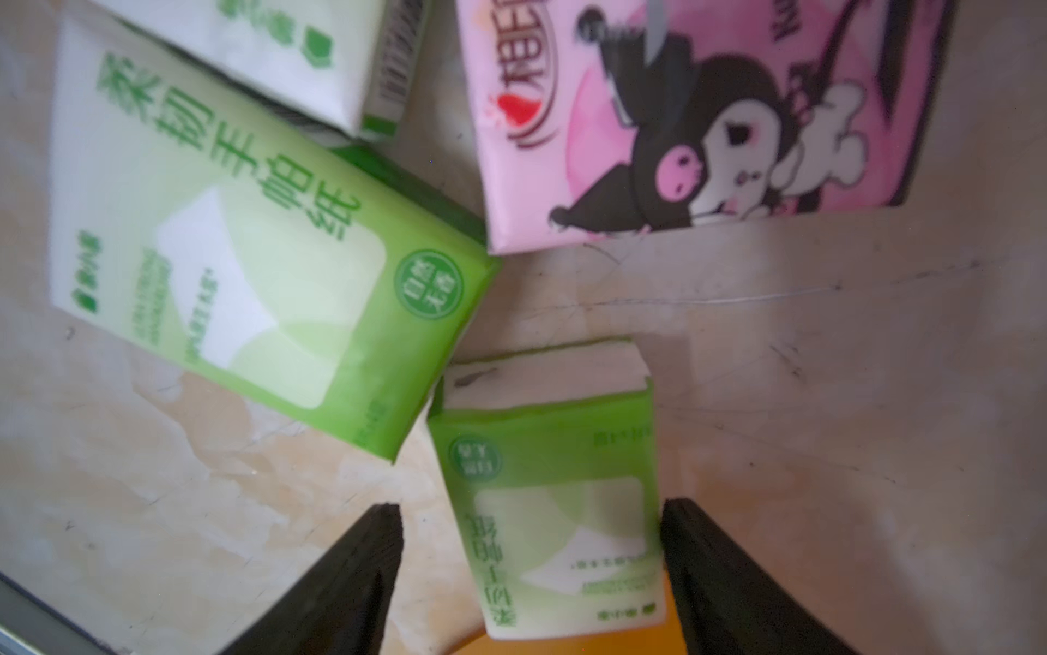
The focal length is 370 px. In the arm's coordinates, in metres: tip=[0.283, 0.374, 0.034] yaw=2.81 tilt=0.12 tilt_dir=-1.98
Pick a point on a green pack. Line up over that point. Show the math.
Green pack: at (551, 510)
Where the gripper would land: (527, 533)
Error right in the picture ≈ 0.006 m
Error up in the picture ≈ 0.011 m
Picture right, in the arm's axes = (cos(yaw), sin(yaw)) = (cos(2.81), sin(2.81)) = (-0.946, 0.326)
Picture up, in the arm's axes = (-sin(yaw), cos(yaw)) = (-0.326, -0.946)
Move = error right × picture right + error up × picture up = 0.006 × (-0.946, 0.326) + 0.011 × (-0.326, -0.946) = (-0.009, -0.008) m
Goal = tip + move = (0.283, 0.374) + (-0.009, -0.008) = (0.274, 0.366) m
Distance to move = √((-0.009)² + (-0.008)²) = 0.012 m
Lined up to begin with (within 0.02 m)? 0.012 < 0.02, so yes
